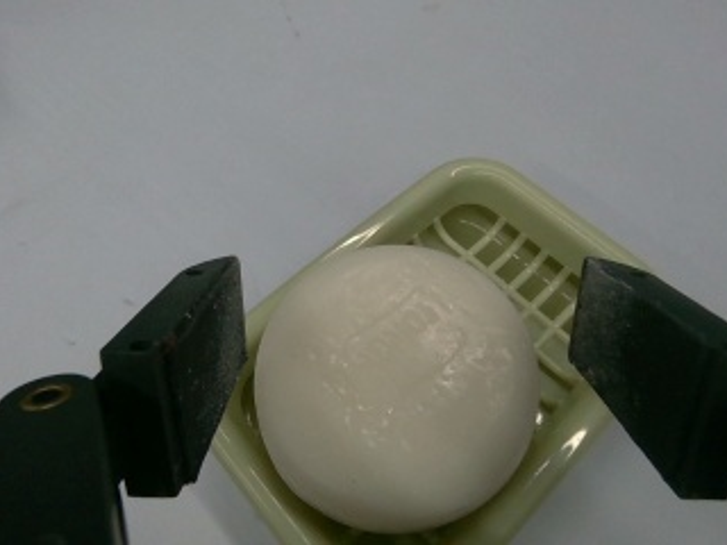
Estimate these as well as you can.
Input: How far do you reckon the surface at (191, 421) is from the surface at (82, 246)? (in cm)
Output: About 14.4 centimeters, straight-line.
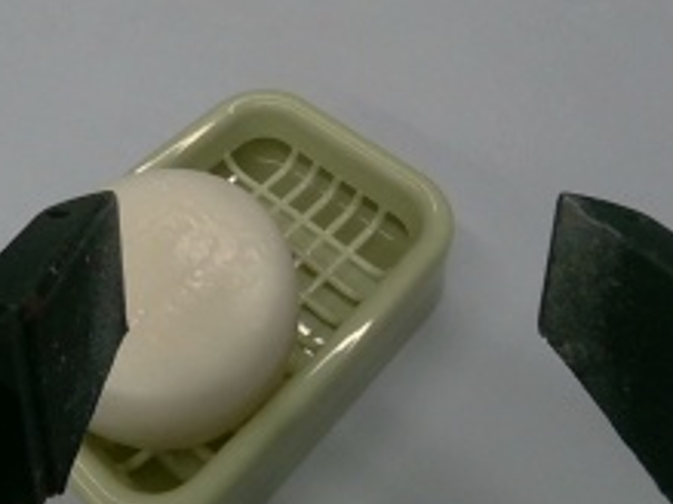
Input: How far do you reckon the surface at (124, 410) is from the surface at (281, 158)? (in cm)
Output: About 10.2 centimeters, straight-line.
